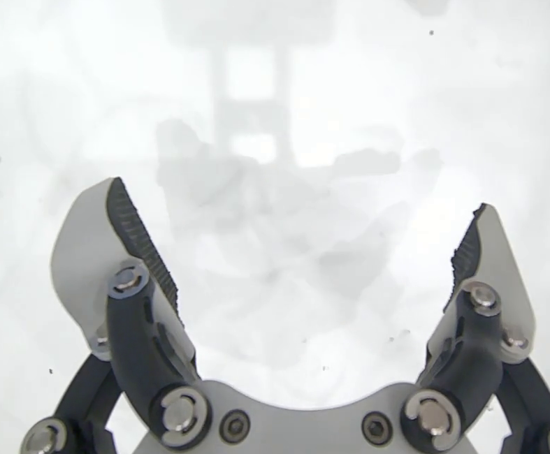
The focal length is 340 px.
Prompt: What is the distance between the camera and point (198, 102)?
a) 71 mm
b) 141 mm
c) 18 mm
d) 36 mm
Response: b) 141 mm

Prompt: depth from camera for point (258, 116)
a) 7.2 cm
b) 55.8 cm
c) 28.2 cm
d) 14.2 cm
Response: d) 14.2 cm

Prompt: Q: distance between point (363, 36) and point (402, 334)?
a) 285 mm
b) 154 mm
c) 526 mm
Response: b) 154 mm

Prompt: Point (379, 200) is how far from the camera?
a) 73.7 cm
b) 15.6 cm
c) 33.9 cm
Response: b) 15.6 cm

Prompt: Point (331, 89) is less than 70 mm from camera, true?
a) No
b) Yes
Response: a) No

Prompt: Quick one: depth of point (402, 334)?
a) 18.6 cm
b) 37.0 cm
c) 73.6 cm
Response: a) 18.6 cm

